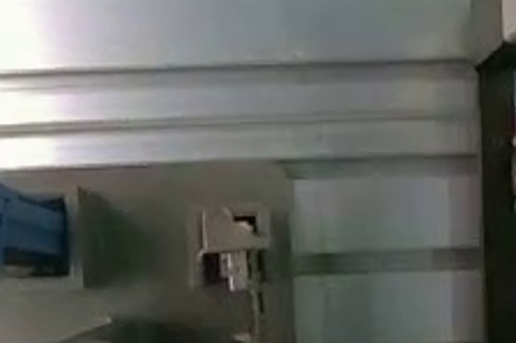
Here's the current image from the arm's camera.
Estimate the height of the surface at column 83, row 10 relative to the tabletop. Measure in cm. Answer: roughly 0.0 centimetres
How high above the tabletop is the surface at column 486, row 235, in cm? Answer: roughly 1.6 centimetres
